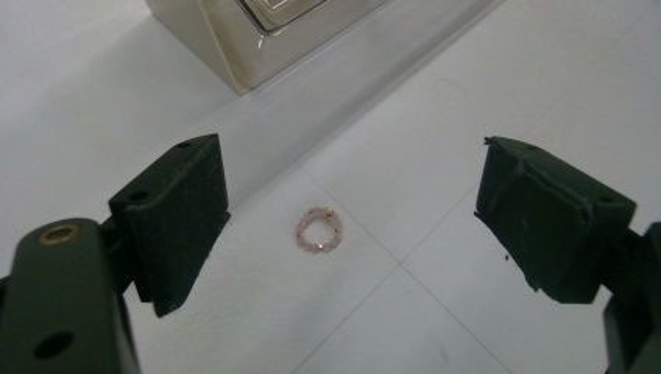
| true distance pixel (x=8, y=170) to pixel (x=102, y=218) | 8 cm |
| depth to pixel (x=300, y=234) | 20 cm |
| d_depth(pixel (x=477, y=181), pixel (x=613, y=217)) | 15 cm |
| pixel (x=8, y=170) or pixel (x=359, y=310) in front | pixel (x=359, y=310) |
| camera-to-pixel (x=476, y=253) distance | 20 cm |
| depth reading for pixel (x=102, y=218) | 20 cm |
